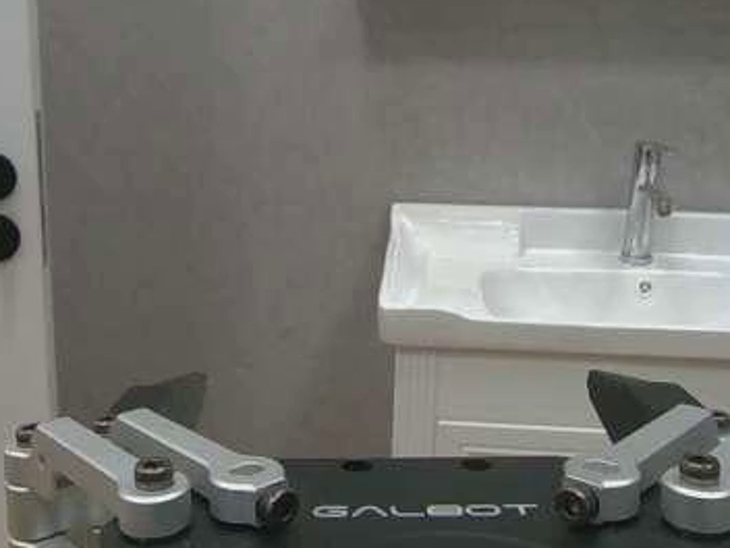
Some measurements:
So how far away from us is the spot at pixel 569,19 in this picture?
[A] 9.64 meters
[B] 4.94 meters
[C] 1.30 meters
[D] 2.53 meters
[C]

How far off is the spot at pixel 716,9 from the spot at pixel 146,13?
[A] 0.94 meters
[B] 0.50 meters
[A]

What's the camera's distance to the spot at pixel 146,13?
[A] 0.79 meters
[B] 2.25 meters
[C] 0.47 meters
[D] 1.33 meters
[D]

